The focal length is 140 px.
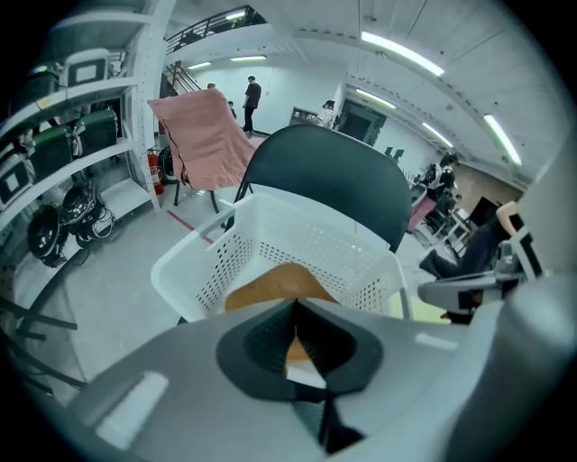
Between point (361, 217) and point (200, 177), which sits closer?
point (361, 217)

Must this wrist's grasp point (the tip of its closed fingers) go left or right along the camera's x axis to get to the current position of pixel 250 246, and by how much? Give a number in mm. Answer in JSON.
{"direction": "left", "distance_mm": 121}

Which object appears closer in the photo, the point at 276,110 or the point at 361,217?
the point at 361,217

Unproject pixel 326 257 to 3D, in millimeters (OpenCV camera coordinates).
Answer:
(81, 68, 321)

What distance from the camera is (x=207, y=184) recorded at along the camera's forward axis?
2.472ft

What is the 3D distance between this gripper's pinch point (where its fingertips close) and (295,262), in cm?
25.7

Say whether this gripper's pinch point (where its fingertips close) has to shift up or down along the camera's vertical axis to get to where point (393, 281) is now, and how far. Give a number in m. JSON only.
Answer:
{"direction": "down", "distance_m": 0.050}

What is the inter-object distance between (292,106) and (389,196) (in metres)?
4.195

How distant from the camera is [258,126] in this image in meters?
3.427

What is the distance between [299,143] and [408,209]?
316 mm

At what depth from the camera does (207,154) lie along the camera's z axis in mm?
639

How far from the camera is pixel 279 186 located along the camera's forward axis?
32.4cm

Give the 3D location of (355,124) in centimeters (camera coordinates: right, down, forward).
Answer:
(241.2, -410.3, 420.8)

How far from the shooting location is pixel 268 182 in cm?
32.4

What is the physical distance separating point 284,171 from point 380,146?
6.025 meters

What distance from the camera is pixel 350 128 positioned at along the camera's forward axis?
4373mm

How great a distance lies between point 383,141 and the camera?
4.085m

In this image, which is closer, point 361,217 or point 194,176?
point 361,217

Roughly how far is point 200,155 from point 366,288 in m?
0.975

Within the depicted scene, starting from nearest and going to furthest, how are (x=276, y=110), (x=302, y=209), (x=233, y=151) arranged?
(x=302, y=209), (x=233, y=151), (x=276, y=110)

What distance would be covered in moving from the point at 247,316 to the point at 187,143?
89.7cm

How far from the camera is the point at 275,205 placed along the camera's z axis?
0.958 ft

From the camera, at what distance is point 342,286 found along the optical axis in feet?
1.166

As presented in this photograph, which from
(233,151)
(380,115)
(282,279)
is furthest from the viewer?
(380,115)

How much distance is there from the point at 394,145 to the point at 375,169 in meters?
6.110

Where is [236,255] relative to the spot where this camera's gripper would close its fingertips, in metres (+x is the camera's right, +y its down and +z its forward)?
(-0.137, 0.006, 0.182)

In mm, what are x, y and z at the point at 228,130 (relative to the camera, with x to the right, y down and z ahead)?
(-331, -507, 563)
